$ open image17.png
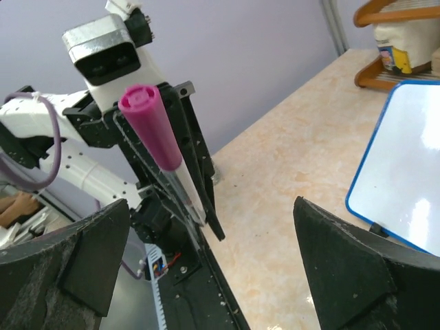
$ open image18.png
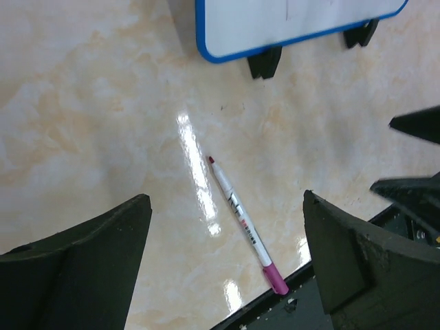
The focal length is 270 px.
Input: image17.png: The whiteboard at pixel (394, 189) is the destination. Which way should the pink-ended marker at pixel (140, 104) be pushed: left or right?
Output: right
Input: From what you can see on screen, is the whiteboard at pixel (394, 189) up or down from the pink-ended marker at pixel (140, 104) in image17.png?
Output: down
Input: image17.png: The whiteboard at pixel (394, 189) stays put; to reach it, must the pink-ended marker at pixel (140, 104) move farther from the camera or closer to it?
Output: farther
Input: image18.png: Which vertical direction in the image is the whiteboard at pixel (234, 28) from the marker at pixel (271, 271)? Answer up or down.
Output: up
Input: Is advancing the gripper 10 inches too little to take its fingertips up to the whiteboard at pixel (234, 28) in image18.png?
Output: no
